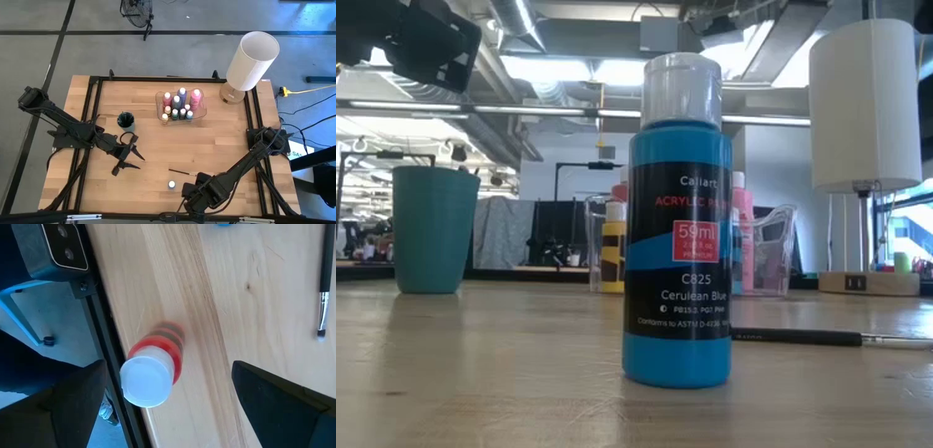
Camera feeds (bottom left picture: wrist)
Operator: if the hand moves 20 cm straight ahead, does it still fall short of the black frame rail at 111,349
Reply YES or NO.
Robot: NO.
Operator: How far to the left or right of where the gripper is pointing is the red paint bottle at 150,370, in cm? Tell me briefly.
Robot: Probably 1.1 cm left.
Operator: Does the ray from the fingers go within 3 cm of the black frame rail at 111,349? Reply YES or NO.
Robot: NO.
